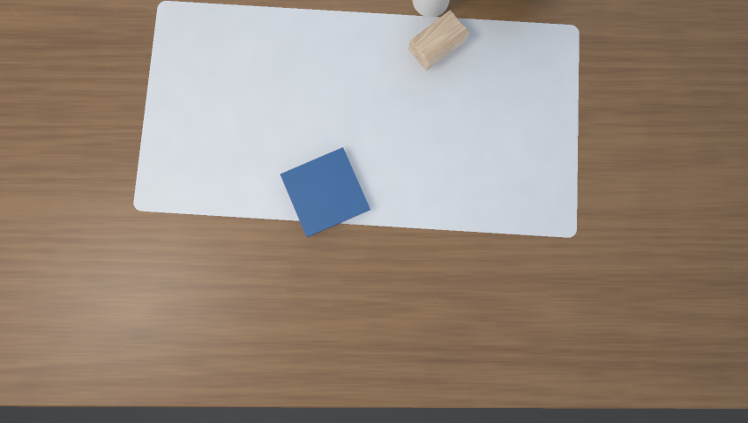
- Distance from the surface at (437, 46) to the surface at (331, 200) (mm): 214 millimetres
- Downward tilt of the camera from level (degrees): 85°
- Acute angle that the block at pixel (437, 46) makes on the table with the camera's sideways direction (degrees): 38°
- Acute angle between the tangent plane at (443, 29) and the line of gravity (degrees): 90°
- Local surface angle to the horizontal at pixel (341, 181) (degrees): 0°
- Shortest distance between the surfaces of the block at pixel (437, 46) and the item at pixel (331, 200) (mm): 136 millimetres
